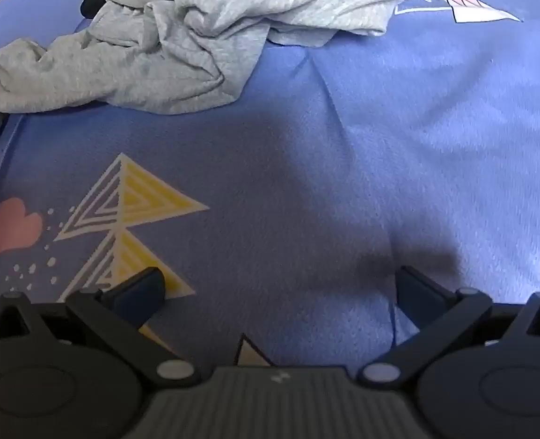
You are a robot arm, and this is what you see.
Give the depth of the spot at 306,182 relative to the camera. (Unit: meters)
The depth is 0.183 meters.
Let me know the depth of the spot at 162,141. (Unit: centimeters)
I'd estimate 21.5 centimeters.
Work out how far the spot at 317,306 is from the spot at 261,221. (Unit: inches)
2.0 inches
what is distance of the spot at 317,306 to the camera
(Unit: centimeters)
14.8 centimeters or so.
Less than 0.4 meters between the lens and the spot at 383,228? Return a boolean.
true
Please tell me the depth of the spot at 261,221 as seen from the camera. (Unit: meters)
The spot at 261,221 sits about 0.174 meters away.
